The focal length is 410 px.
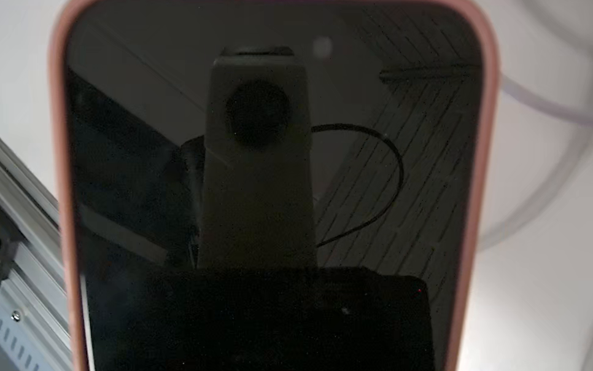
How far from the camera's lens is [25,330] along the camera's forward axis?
340 millimetres

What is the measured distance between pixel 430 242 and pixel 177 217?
4.7cm

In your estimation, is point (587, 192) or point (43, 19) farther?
point (43, 19)

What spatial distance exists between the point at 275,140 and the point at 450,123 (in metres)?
0.03

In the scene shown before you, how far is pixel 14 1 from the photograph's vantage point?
297 mm

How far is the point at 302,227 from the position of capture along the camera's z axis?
7.6 centimetres

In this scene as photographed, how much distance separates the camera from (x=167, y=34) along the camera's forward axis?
0.07m

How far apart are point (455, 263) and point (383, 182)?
0.02 metres

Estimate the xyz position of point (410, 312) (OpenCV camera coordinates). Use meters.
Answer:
(0.022, 0.023, 0.080)

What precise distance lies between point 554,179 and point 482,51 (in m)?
0.13

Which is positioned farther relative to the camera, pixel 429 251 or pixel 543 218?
pixel 543 218

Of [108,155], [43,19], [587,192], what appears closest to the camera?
[108,155]

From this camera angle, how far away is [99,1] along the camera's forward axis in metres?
0.07

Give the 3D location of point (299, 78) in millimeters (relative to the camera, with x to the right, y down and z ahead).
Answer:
(0, -17, 73)

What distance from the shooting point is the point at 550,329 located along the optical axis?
0.19 meters

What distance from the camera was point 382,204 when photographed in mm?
77

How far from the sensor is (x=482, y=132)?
0.253ft

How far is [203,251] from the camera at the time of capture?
0.245ft

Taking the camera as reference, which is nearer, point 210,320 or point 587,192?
point 210,320

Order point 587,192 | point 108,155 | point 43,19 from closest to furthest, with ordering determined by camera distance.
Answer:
point 108,155 → point 587,192 → point 43,19

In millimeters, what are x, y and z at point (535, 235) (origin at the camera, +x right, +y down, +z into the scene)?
(103, 21, 187)

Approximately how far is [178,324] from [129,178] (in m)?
0.03

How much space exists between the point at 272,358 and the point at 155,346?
2.3 centimetres
